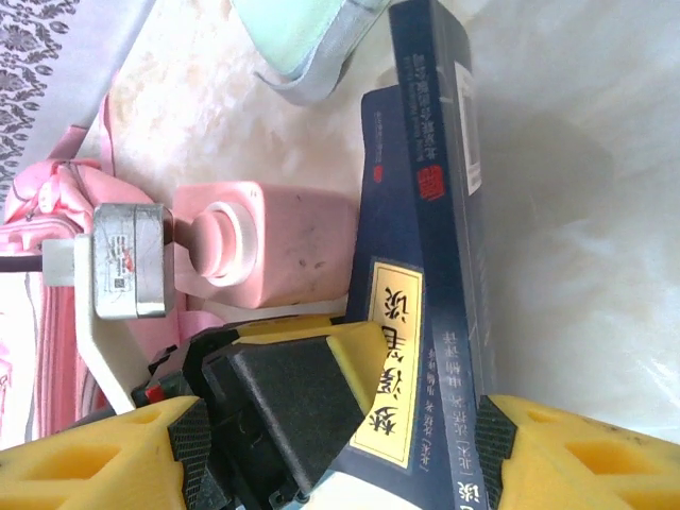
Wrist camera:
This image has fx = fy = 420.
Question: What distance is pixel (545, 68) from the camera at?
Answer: approximately 15.4 cm

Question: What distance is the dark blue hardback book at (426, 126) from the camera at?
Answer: approximately 11.7 cm

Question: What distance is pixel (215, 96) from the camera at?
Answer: approximately 29.7 cm

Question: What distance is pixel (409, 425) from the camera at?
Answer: approximately 18.2 cm

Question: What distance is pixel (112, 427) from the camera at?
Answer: approximately 7.4 cm

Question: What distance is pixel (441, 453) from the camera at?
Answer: approximately 17.1 cm

